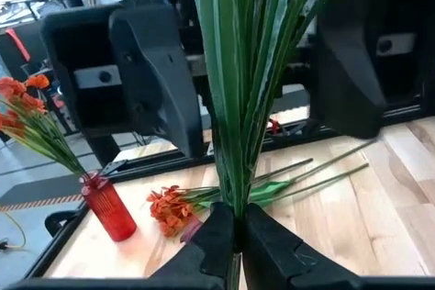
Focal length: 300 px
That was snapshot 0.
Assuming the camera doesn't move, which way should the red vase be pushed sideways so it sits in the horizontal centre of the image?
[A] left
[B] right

[B] right

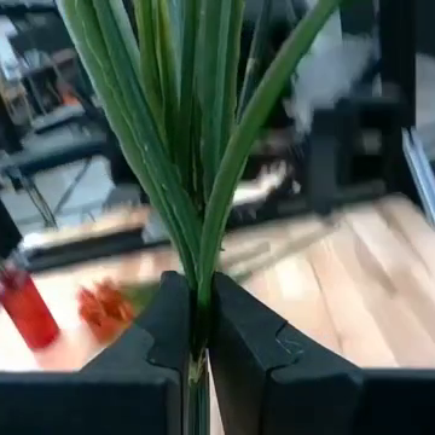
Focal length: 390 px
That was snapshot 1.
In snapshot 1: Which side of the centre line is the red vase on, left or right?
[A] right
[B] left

[B] left

